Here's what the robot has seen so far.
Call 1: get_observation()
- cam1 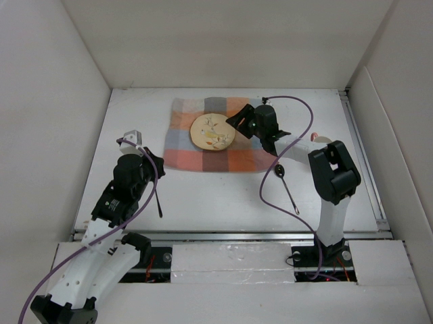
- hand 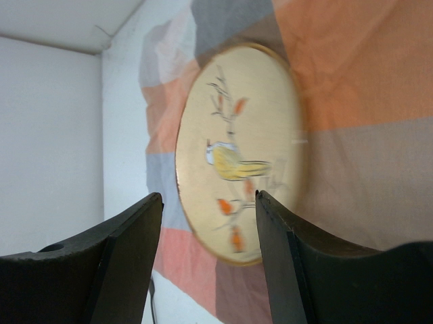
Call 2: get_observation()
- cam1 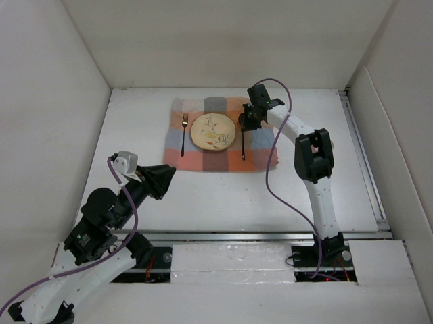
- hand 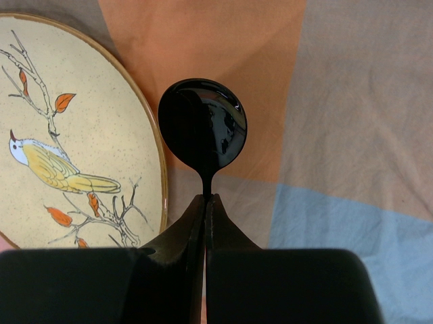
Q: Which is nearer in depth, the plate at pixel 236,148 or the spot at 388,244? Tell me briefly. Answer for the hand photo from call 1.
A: The spot at 388,244 is closer to the camera.
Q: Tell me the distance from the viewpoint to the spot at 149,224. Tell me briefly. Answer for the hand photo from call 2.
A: Approximately 7.3 inches.
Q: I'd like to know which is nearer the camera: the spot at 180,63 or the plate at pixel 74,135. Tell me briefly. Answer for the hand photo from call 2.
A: The spot at 180,63, by the look of it.
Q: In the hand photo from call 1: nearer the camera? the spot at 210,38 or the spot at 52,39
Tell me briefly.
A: The nearer one is the spot at 210,38.
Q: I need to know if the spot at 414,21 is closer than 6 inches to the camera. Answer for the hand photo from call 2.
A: Yep
